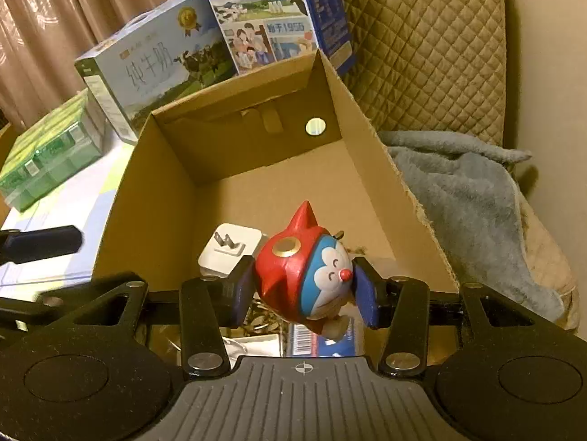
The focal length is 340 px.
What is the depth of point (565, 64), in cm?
50.0
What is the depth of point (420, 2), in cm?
55.8
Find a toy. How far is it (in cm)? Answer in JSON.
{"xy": [303, 268], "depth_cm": 11.7}
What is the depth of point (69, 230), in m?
0.178
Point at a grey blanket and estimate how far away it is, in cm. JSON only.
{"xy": [458, 177], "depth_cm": 62.6}
